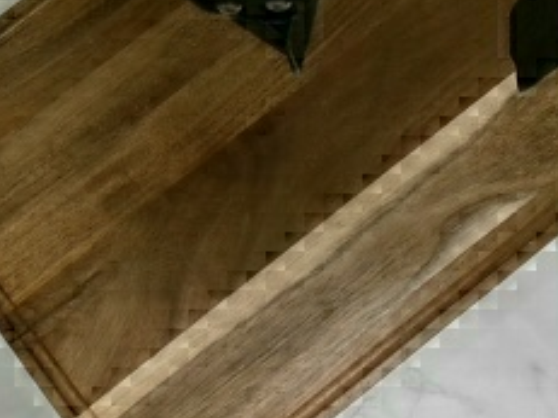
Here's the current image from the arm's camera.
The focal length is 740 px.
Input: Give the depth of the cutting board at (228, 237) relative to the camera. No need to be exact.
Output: around 0.44 metres
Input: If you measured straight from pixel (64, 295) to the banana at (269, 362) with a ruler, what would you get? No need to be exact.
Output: not visible
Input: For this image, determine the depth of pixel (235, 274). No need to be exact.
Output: around 0.43 metres
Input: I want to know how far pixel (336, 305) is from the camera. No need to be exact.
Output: around 0.43 metres
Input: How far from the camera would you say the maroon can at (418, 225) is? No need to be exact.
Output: no maroon can visible
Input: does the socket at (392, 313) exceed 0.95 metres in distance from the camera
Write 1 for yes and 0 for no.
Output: socket not visible
